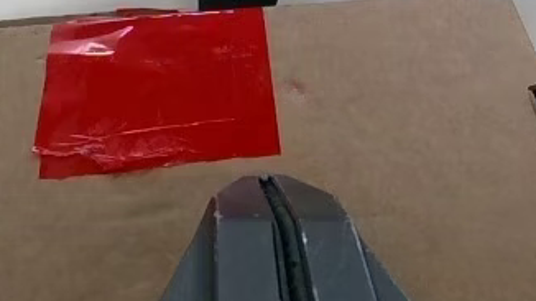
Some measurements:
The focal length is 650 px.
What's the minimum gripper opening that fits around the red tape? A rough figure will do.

approximately 4 cm

